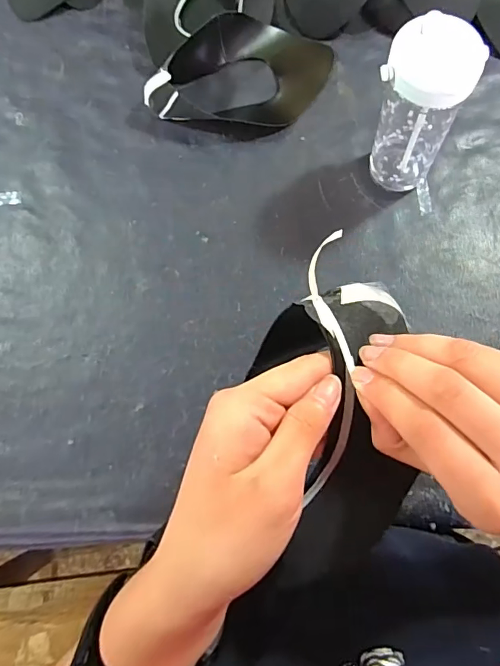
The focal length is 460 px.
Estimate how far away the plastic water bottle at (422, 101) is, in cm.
51.7
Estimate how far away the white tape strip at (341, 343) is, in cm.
21.8
